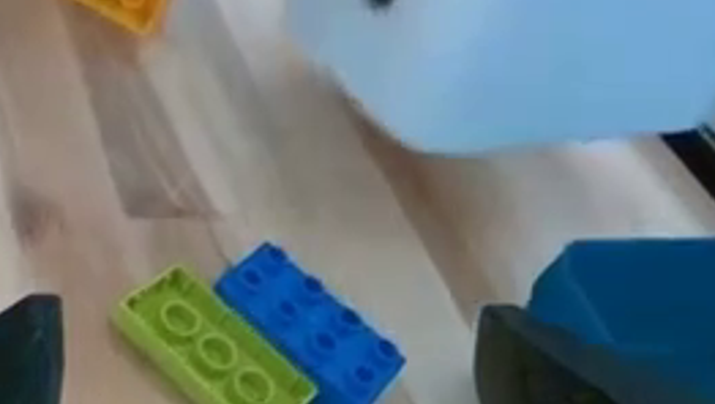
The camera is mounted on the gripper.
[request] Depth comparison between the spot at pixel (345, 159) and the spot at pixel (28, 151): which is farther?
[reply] The spot at pixel (345, 159)
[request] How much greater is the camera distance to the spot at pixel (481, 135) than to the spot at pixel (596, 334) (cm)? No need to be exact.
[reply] 6 cm
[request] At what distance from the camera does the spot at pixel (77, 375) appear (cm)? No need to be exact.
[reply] 27 cm
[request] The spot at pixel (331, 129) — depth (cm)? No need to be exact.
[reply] 42 cm
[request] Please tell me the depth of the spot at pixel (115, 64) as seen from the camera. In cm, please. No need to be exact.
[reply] 38 cm
